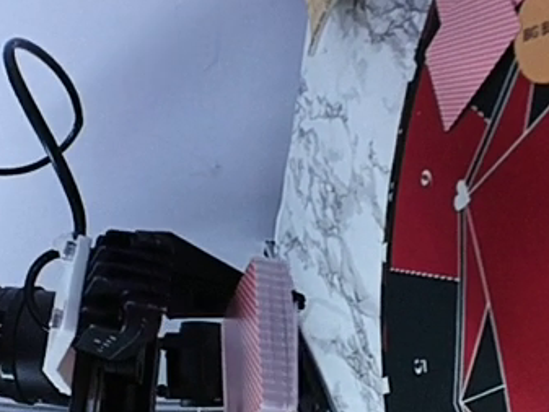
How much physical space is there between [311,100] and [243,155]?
0.154m

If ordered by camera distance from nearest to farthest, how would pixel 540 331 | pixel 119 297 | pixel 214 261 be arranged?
pixel 119 297
pixel 540 331
pixel 214 261

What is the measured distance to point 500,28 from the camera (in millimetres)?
256

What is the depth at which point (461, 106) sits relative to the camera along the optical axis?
29.7 cm

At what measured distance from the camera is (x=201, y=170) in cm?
72.5

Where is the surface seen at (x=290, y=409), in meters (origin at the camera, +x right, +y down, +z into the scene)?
(0.006, 0.077, 0.203)

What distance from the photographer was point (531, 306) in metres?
0.231

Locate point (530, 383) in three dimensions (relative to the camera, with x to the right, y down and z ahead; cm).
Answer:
(11.4, 8.0, 22.7)

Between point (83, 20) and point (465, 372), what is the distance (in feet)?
1.840

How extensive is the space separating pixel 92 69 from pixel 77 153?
0.368 feet

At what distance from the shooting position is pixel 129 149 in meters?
0.697

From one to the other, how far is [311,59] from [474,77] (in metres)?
0.337

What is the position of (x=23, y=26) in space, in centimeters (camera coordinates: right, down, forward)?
(-30.1, -21.2, 60.4)

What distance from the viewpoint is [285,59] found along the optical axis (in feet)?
2.208

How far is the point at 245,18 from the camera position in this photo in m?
0.644

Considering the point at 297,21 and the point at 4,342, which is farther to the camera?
the point at 297,21

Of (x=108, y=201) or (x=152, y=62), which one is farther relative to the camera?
(x=108, y=201)

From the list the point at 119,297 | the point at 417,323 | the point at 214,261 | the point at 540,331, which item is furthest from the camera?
the point at 417,323

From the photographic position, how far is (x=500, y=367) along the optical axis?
250 mm

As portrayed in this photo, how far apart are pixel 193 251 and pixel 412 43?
215 mm

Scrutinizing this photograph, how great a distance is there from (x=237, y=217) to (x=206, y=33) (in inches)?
9.89

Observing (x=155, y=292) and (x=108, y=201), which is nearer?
(x=155, y=292)

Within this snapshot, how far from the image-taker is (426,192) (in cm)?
33.9
